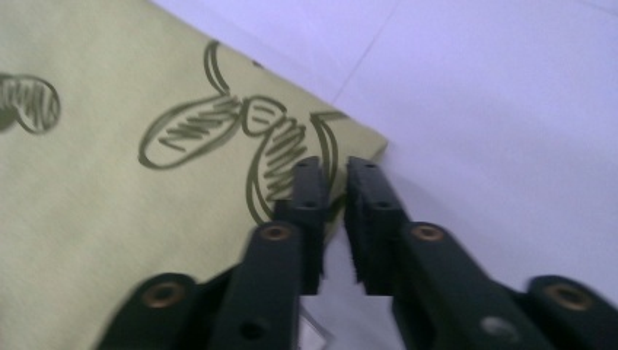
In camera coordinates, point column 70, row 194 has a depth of 12 cm.
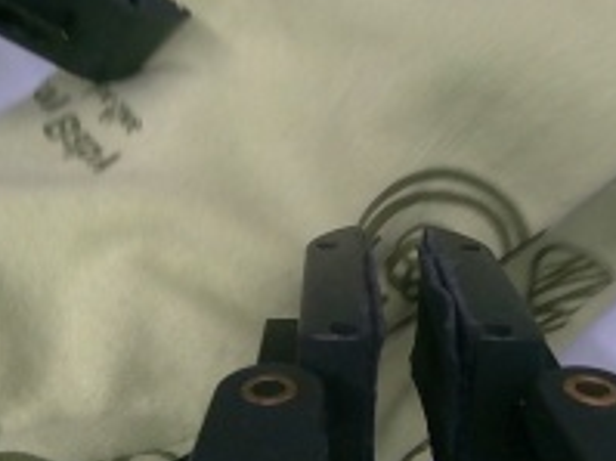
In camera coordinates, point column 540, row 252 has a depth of 13 cm.
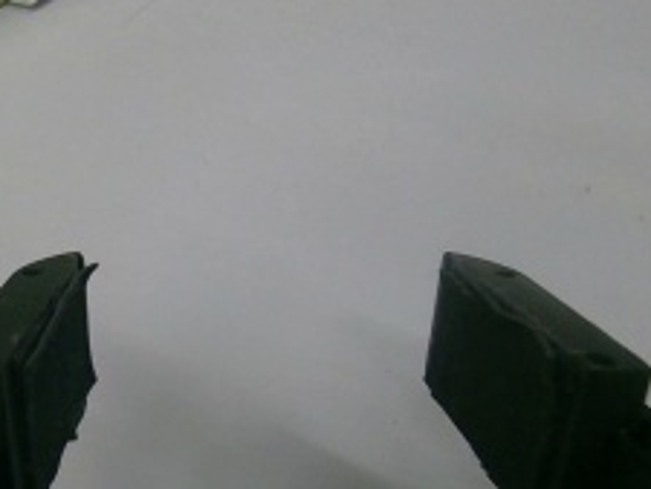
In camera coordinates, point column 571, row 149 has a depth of 20 cm.
